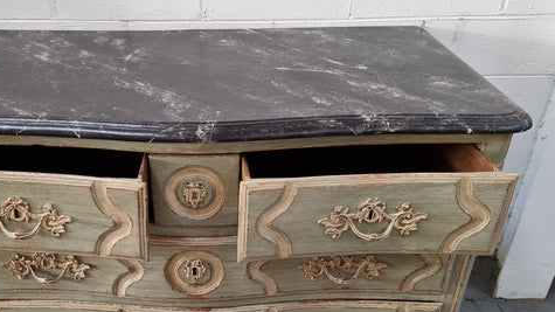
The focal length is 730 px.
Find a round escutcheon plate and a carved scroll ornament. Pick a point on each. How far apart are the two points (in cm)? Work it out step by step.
Round escutcheon plate: at (195, 192), depth ≈ 142.2 cm
Carved scroll ornament: at (372, 217), depth ≈ 137.4 cm
Gap across the image ≈ 33.5 cm
Depth gap = 142.2 - 137.4 = 4.8 cm
Straight-line distance = √(gap across the image² + depth gap²) = √(33.5² + 4.8²) = 33.8 cm
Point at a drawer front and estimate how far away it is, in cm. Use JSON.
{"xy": [188, 272], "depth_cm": 153.8}
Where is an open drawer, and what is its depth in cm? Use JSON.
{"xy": [372, 201], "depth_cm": 135.3}
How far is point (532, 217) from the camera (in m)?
2.06
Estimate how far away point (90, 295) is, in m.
1.58
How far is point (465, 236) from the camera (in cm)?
139.6
